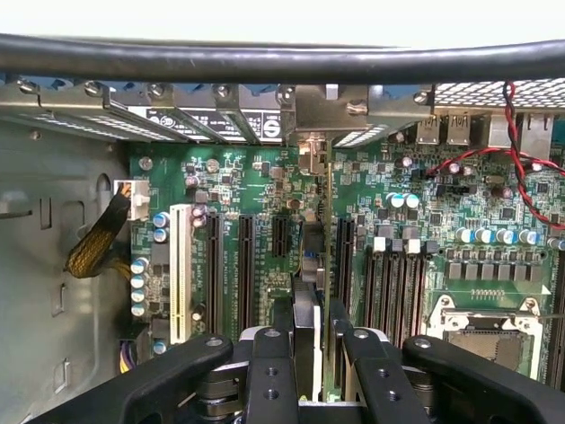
Q: How far apart are pixel [543, 285] and pixel [203, 277] in real space, point to point? Measure in cm. Reply in plain English.
A: Approximately 22.0 cm.
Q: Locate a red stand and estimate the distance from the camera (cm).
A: I can't find the red stand in this picture.
Q: Tell me the distance between the camera and the motherboard at pixel [426, 204]. Measure in cm. Reply in plain English.
A: Roughly 22.2 cm.
Q: Depth to pixel [100, 234], please. Measure in cm. Reply in plain English.
A: 15.8 cm, roughly.
